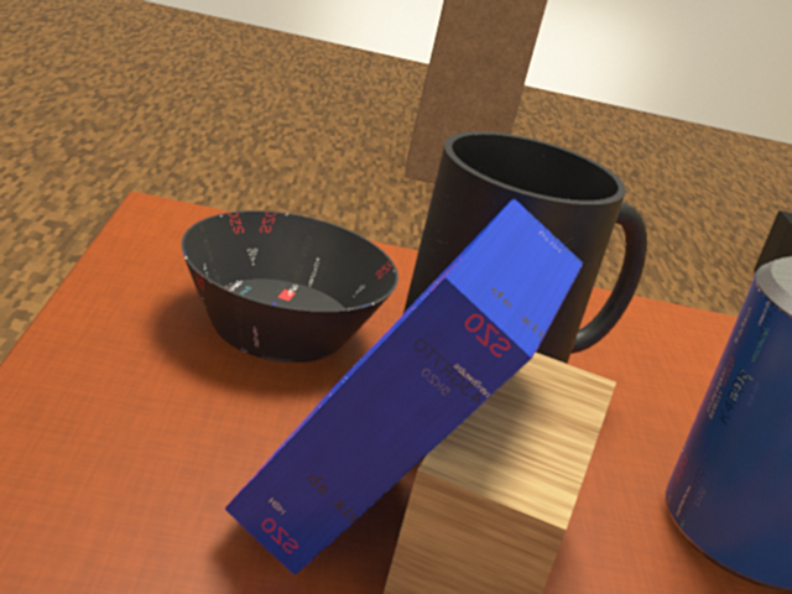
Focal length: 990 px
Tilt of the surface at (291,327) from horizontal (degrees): 64°
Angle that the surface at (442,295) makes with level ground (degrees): 90°
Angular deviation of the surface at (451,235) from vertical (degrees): 0°
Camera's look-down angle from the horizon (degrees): 26°
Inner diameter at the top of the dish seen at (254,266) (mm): 98mm
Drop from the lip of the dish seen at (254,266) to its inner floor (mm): 30mm
